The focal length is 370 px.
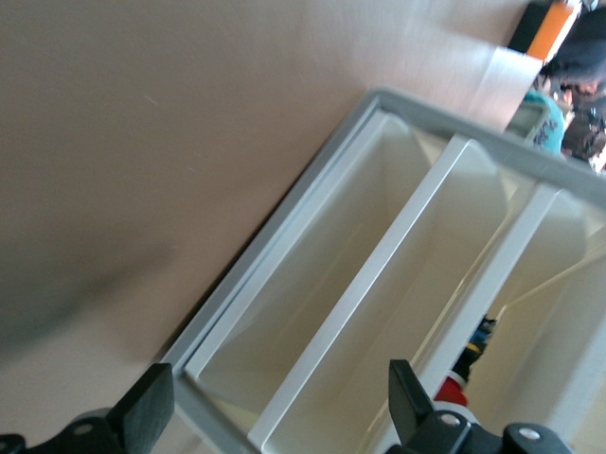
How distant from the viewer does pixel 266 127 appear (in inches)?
8.68

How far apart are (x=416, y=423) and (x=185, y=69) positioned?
16.0 centimetres

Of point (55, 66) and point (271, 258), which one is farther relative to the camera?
point (271, 258)

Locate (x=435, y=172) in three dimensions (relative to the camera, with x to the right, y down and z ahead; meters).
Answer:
(0.092, -0.042, 0.260)

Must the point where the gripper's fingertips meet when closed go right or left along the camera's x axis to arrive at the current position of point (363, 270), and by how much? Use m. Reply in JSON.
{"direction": "right", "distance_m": 0.049}

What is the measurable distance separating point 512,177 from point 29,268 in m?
0.289

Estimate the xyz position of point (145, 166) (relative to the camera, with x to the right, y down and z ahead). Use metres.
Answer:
(-0.073, -0.029, 0.166)

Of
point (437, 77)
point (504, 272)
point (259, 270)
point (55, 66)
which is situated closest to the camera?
point (55, 66)

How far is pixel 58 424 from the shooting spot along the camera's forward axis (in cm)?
21.4

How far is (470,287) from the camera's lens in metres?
0.229

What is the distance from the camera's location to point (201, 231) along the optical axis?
224mm

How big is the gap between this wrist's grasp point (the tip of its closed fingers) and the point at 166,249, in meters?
0.096

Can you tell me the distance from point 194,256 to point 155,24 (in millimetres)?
136

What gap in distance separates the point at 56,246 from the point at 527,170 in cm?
28.3

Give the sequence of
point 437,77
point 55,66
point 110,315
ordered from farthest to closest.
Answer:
point 437,77, point 110,315, point 55,66

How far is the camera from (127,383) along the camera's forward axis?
0.249 meters

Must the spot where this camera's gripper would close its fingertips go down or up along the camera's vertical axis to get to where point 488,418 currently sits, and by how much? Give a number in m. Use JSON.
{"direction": "down", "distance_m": 0.096}

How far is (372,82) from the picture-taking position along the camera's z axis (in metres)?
0.297

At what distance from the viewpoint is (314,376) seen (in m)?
0.244

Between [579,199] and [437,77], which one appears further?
[437,77]

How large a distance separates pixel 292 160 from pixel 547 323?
0.771 feet

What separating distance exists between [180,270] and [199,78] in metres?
0.118

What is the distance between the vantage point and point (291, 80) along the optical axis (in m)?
0.215

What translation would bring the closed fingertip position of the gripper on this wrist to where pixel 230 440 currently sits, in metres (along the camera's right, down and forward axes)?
(-0.038, 0.073, 0.070)

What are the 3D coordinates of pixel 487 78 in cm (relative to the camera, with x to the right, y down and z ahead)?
(31.0, -26.1, 62.3)

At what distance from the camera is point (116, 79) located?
13.5 centimetres

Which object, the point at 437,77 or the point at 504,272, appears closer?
the point at 504,272
